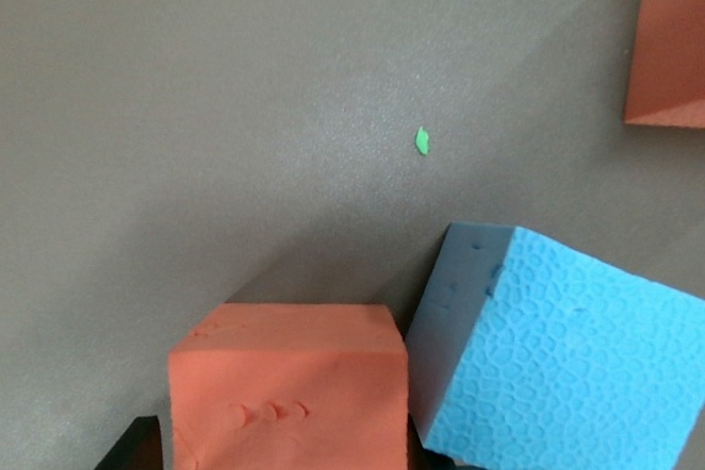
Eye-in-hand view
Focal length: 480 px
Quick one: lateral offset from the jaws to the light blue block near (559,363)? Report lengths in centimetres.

Approximately 7.0 cm right.

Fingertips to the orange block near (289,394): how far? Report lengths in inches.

I'd put it at 1.9 in.

